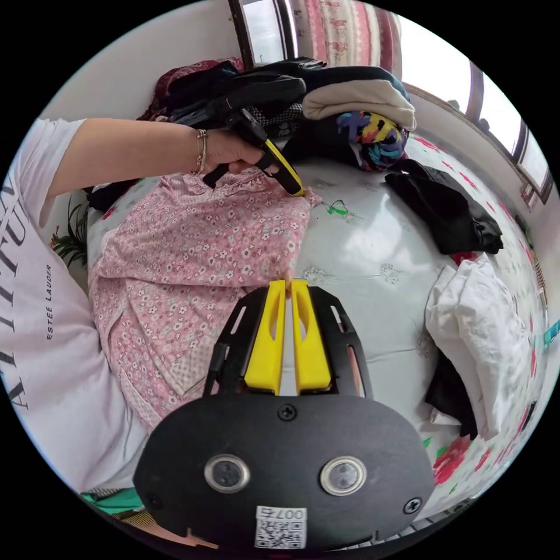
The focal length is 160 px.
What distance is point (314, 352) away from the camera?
6.8cm

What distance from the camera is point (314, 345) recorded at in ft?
0.236

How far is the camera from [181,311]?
0.204 metres

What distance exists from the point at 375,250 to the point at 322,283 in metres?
0.107

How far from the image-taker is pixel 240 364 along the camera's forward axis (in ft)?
0.211

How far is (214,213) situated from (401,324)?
0.340 metres

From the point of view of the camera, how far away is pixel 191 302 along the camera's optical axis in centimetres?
20.8

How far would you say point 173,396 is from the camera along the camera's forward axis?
155mm

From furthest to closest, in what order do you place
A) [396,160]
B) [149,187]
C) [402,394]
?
1. [149,187]
2. [396,160]
3. [402,394]

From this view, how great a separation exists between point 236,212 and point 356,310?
0.788 feet

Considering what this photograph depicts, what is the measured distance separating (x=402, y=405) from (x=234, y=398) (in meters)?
0.220

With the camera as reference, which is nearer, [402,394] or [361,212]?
[402,394]

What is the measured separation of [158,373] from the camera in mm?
167

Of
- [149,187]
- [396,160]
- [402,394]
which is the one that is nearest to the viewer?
[402,394]

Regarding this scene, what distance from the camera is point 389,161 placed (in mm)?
254

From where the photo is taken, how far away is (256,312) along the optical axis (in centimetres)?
9.1

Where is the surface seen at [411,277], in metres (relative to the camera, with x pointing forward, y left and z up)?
(0.206, -0.200, 0.012)

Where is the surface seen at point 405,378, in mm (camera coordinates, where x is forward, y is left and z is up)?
(151, -156, -117)

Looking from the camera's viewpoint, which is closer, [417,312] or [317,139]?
[417,312]

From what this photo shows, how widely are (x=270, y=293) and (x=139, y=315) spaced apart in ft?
0.745

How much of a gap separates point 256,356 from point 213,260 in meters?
0.189

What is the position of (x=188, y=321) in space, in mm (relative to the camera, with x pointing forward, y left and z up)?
(197, 127, -49)

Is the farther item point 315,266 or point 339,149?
point 339,149
